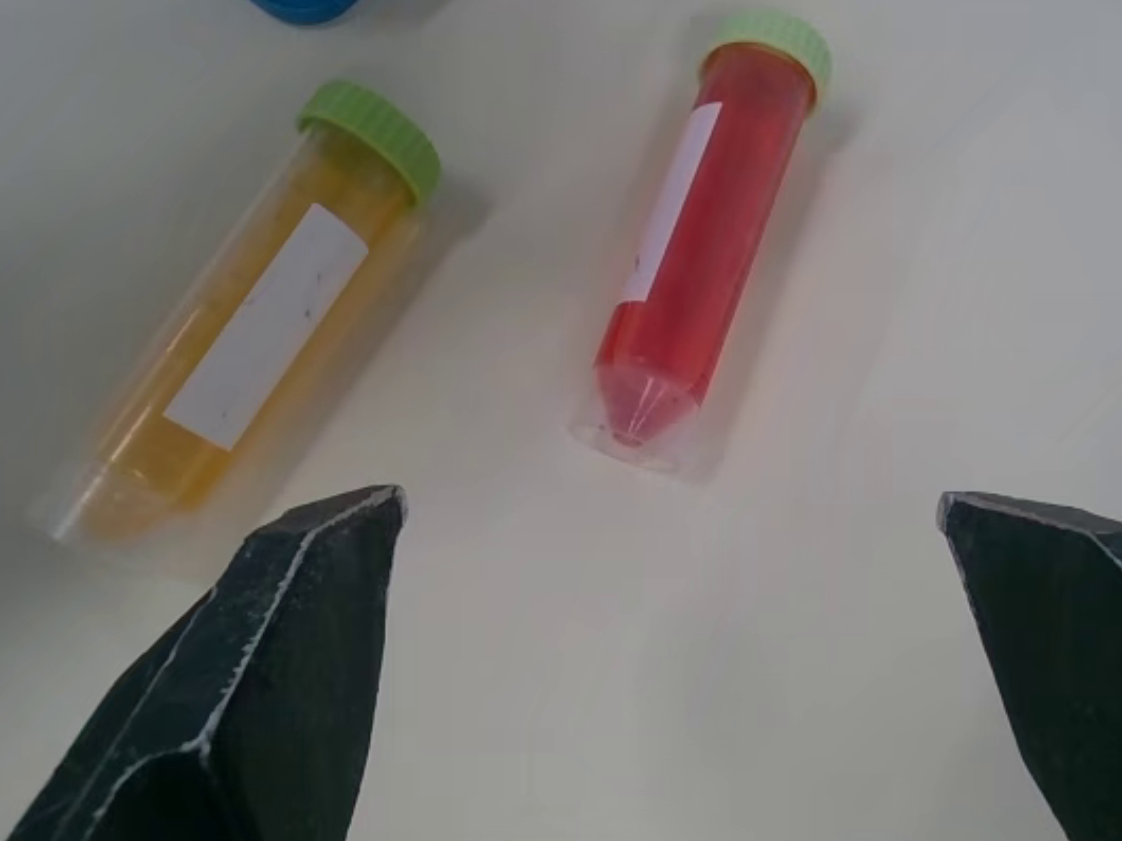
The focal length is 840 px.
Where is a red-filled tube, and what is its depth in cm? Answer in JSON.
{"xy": [699, 231], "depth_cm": 21.0}
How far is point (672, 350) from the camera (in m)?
0.203
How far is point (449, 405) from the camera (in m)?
0.207
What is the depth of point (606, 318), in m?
0.218
